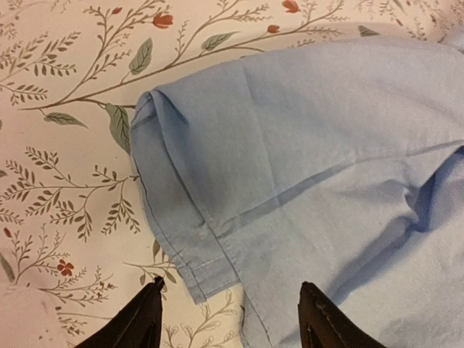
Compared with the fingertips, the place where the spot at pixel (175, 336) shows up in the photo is lower.
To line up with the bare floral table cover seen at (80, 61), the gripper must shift left.
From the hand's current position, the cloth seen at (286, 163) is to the right.
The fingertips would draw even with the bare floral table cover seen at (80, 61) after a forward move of 4.4 in.
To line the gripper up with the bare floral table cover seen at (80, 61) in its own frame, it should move 4.5 in left and 3.8 in up.
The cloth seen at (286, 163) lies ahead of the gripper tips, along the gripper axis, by 3.6 in.
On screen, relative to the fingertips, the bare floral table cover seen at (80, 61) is higher.
